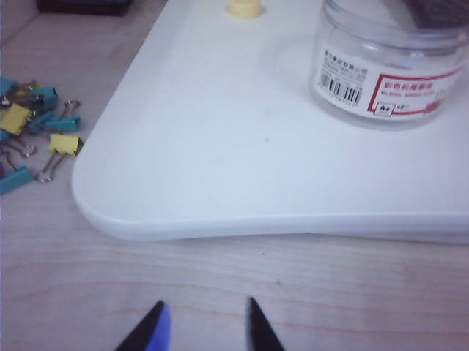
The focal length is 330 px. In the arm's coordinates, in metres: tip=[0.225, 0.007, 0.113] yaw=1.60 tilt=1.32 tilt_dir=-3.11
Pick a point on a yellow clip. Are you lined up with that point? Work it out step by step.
Yellow clip: at (13, 121)
Going straight down, the gripper lands: below the picture
Error right in the picture: about -0.178 m
Error up in the picture: about 0.184 m
Picture right, in the arm's axes = (cos(yaw), sin(yaw)) = (cos(1.60), sin(1.60)) = (-0.029, 1.000)
Picture up, in the arm's axes = (-sin(yaw), cos(yaw)) = (-1.000, -0.029)
Move = error right * picture right + error up * picture up = -0.178 * (-0.029, 1.000) + 0.184 * (-1.000, -0.029) = (-0.179, -0.183) m
Goal = tip + move = (0.225, 0.007) + (-0.179, -0.183) = (0.046, -0.176) m
Distance to move = sqrt((-0.179)^2 + (-0.183)^2) = 0.256 m
Lined up (within 0.02 m)? 0.256 >= 0.02, so no
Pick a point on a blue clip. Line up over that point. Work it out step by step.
Blue clip: at (46, 104)
Going straight down, the gripper lands: below the picture
Error right in the picture: about -0.165 m
Error up in the picture: about 0.214 m
Picture right, in the arm's axes = (cos(yaw), sin(yaw)) = (cos(1.60), sin(1.60)) = (-0.029, 1.000)
Picture up, in the arm's axes = (-sin(yaw), cos(yaw)) = (-1.000, -0.029)
Move = error right * picture right + error up * picture up = -0.165 * (-0.029, 1.000) + 0.214 * (-1.000, -0.029) = (-0.209, -0.171) m
Goal = tip + move = (0.225, 0.007) + (-0.209, -0.171) = (0.016, -0.164) m
Distance to move = sqrt((-0.209)^2 + (-0.171)^2) = 0.270 m
Lined up to begin with (within 0.02 m)? 0.270 >= 0.02, so no
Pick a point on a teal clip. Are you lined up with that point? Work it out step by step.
Teal clip: at (64, 123)
Going straight down, the gripper lands: below the picture
Error right in the picture: about -0.142 m
Error up in the picture: about 0.191 m
Picture right, in the arm's axes = (cos(yaw), sin(yaw)) = (cos(1.60), sin(1.60)) = (-0.029, 1.000)
Picture up, in the arm's axes = (-sin(yaw), cos(yaw)) = (-1.000, -0.029)
Move = error right * picture right + error up * picture up = -0.142 * (-0.029, 1.000) + 0.191 * (-1.000, -0.029) = (-0.187, -0.148) m
Goal = tip + move = (0.225, 0.007) + (-0.187, -0.148) = (0.038, -0.141) m
Distance to move = sqrt((-0.187)^2 + (-0.148)^2) = 0.238 m
Lined up (within 0.02 m)? 0.238 >= 0.02, so no
